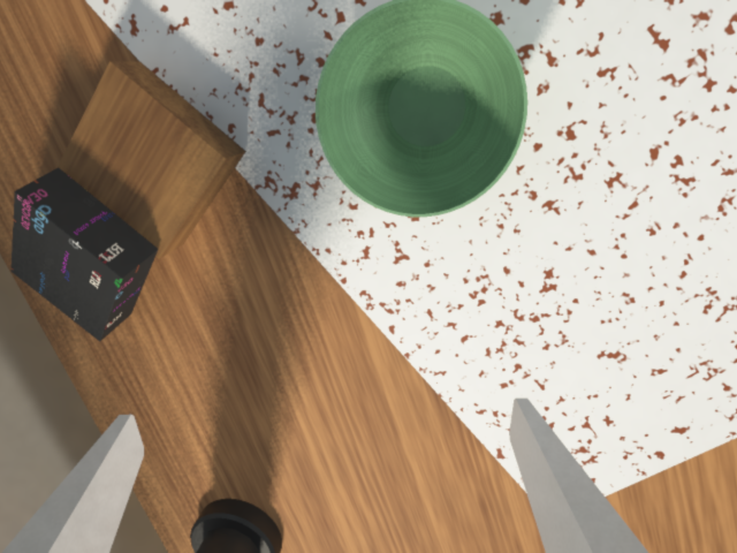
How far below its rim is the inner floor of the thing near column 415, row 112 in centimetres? about 6 cm
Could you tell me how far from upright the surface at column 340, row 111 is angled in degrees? about 27 degrees
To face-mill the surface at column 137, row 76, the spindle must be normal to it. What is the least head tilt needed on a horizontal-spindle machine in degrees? about 1 degree
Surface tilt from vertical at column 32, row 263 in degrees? about 69 degrees
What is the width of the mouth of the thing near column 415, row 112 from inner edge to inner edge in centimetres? about 11 cm
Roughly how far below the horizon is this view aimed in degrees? about 66 degrees
